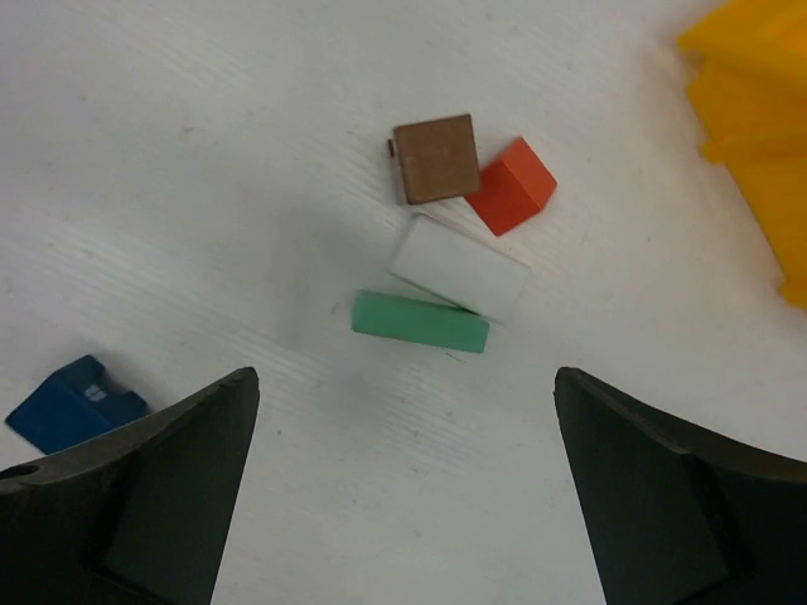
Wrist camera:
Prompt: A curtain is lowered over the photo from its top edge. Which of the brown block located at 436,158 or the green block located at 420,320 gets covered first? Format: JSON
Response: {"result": "the brown block"}

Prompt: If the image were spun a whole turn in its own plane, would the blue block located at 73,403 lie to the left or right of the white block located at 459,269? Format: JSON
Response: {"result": "left"}

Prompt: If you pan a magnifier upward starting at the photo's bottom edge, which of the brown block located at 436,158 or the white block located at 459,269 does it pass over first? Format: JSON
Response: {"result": "the white block"}

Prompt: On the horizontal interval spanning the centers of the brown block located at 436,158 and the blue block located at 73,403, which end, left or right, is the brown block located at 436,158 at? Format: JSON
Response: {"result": "right"}

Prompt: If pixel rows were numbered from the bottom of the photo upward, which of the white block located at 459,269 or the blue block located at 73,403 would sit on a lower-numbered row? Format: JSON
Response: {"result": "the blue block"}

